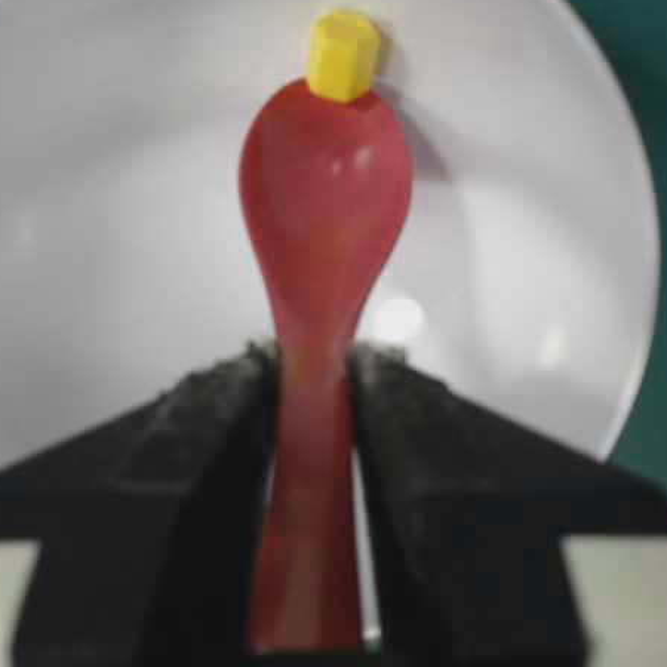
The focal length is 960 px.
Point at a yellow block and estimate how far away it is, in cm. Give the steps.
Location: (344, 37)
Edges: (334, 100), (350, 12)
Span in pixels = sqrt((350 - 334)**2 + (100 - 12)**2) = 89 px
Physical span ~ 1.9 cm
Distance from the camera = focal length * physical span / span in pixels = 960 * 1.9 / 89 = 20.5 cm
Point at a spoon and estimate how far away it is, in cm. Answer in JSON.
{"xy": [331, 169], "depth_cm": 19.1}
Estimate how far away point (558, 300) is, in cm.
20.8
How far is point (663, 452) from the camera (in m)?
0.25
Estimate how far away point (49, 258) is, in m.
0.23
